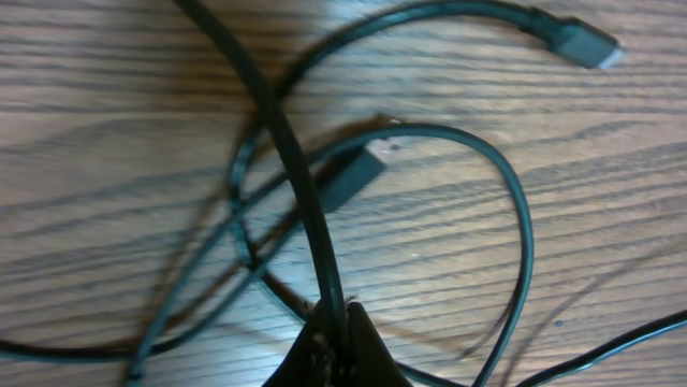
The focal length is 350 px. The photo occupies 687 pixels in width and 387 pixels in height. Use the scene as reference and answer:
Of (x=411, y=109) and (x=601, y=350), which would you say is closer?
(x=411, y=109)

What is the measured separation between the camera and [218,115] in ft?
0.36

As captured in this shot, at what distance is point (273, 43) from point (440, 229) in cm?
9.2

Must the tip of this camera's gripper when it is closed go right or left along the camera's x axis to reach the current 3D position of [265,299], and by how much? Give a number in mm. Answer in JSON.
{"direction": "left", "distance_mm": 31}

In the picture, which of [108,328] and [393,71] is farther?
[108,328]

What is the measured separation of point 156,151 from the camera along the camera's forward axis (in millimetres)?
112

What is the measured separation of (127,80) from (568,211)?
6.69 inches

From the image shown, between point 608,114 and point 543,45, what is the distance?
0.04m

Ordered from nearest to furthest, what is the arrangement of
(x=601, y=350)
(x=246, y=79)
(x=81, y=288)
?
1. (x=246, y=79)
2. (x=81, y=288)
3. (x=601, y=350)

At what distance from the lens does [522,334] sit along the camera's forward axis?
0.17 m

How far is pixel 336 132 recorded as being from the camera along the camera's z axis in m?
0.12

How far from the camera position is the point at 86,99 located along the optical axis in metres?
0.10

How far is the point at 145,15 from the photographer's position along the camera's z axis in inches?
3.84

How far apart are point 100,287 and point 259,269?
0.193ft

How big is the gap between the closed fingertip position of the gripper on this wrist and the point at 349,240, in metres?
0.04

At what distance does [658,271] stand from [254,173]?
0.20 m

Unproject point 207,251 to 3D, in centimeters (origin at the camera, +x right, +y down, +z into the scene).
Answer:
(-4.9, 2.0, 12.6)

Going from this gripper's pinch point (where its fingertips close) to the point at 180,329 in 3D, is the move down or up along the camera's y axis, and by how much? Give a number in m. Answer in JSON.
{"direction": "down", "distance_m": 0.021}

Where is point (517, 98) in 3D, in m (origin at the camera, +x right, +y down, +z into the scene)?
(0.062, -0.034, 0.123)

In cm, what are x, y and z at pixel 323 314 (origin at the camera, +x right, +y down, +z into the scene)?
(-0.5, 2.8, 8.2)

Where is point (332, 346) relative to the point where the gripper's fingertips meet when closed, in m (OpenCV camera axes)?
(-0.002, -0.002, -0.023)

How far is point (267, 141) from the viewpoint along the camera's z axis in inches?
4.55

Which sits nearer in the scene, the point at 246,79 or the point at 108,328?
the point at 246,79

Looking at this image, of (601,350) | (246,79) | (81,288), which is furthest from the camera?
(601,350)

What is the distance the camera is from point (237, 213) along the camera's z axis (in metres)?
0.12

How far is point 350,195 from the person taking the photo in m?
0.12
